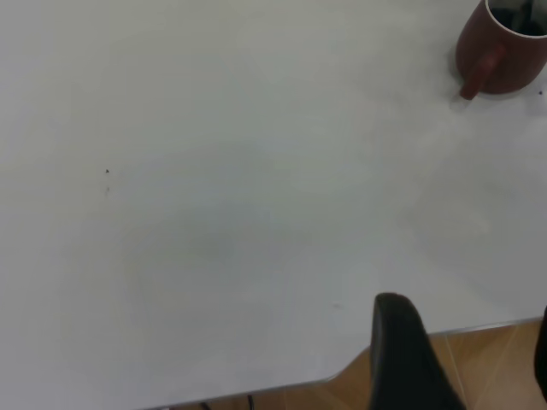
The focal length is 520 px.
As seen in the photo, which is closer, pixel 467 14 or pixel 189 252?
pixel 189 252

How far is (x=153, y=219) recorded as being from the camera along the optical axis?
1.672 ft

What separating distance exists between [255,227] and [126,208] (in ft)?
0.417

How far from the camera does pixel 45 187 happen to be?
523mm

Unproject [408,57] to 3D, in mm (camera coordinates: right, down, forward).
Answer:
(146, -174, 596)

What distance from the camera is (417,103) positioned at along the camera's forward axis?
57.0 centimetres

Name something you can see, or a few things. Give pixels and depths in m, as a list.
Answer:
- red cup [495, 52]: 0.503 m

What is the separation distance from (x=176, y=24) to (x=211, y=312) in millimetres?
344

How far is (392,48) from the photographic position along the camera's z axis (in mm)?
601

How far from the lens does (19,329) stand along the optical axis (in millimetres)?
465

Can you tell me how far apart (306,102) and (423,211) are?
172 millimetres

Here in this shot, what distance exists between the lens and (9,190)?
1.708 feet

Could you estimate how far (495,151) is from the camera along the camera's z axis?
1.793ft

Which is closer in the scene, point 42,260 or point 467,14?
point 42,260

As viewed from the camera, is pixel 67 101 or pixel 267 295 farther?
pixel 67 101

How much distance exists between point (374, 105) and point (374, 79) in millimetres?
34

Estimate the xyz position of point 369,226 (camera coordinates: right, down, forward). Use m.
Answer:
(0.088, 0.015, 0.509)

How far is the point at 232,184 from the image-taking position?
20.74 inches
